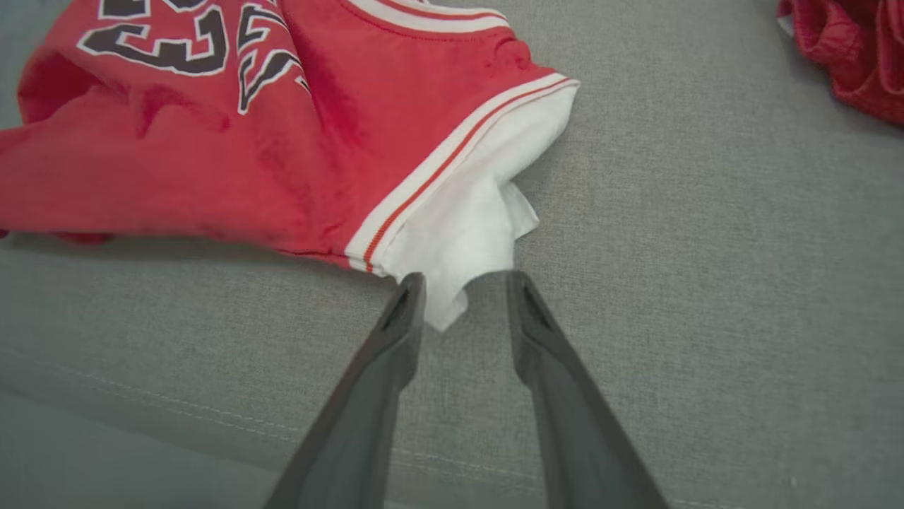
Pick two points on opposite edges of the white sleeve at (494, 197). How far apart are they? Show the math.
Physical size ≈ 4.9 cm
Edge pixels: (459, 166), (531, 230)
Apparent size = sqrt((531 - 459)^2 + (230 - 166)^2) = 96 px
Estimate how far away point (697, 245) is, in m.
0.17
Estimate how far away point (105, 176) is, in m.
0.17
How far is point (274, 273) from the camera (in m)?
0.19
